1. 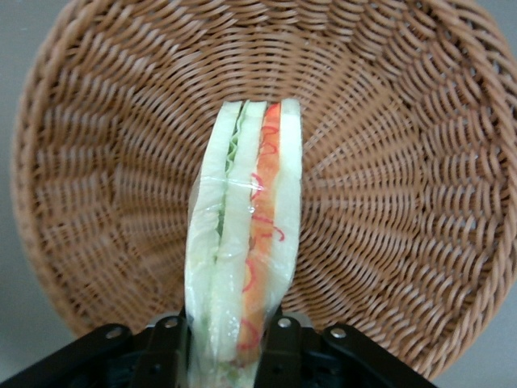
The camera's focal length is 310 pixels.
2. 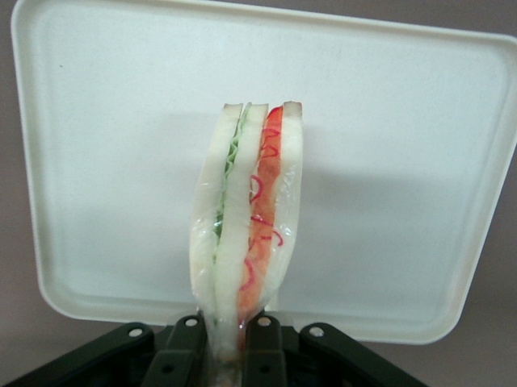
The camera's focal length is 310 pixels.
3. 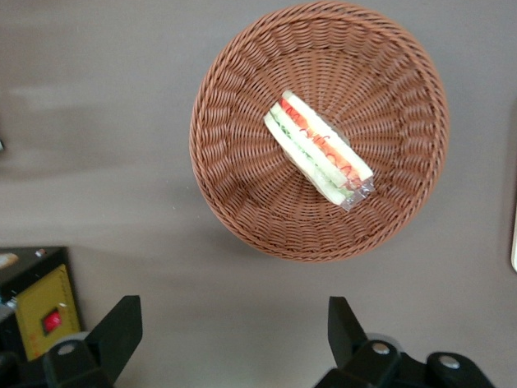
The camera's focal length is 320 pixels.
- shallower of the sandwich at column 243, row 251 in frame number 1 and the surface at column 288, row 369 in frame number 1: surface at column 288, row 369 in frame number 1
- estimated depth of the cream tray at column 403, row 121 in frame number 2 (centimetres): 25
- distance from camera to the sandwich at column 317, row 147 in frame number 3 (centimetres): 33
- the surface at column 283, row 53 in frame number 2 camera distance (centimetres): 23
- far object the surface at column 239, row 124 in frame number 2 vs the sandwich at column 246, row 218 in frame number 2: surface at column 239, row 124 in frame number 2
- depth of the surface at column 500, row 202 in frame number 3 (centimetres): 42
